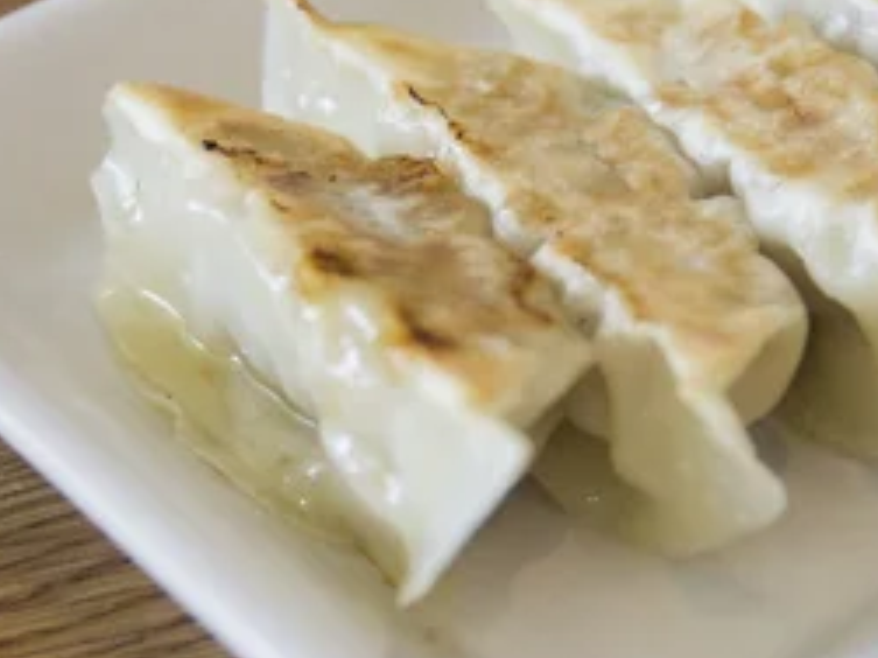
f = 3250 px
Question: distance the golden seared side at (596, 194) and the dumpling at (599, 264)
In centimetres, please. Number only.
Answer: 1.2

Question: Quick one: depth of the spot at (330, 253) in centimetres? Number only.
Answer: 31.3

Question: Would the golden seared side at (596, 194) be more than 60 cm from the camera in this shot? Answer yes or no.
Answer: No.

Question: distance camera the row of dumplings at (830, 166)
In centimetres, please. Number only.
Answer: 32.8

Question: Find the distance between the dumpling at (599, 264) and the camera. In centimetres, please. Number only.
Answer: 31.7

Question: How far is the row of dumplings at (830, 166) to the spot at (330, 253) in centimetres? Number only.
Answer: 5.2

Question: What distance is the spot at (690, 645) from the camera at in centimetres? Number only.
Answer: 31.2

